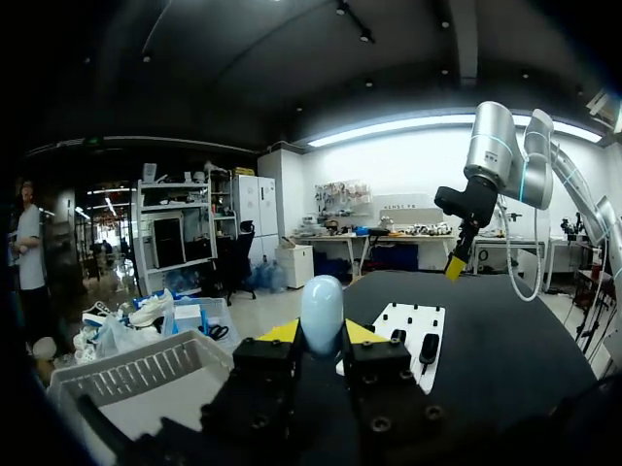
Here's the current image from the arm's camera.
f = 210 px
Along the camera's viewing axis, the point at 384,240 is 2.96 m out.
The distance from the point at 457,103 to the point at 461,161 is 0.94 m.
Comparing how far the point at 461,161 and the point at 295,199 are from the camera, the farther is the point at 295,199.
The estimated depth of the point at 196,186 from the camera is 2.55 m.
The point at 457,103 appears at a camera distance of 2.02 m.
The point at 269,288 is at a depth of 2.98 m.
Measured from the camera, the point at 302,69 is 2.27 m away.
